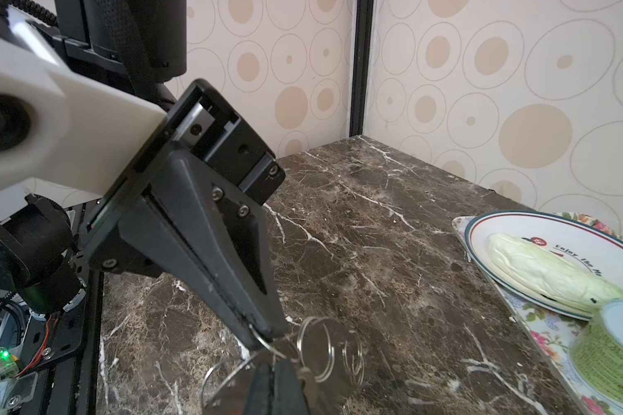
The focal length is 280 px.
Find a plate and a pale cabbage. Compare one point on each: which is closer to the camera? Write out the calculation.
Plate: at (575, 241), depth ≈ 39.4 cm
Pale cabbage: at (551, 275), depth ≈ 31.5 cm
Depths: 31.5 < 39.4
Closer to the camera: pale cabbage
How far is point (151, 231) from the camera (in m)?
0.117
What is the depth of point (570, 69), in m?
0.426
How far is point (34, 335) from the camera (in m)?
0.363
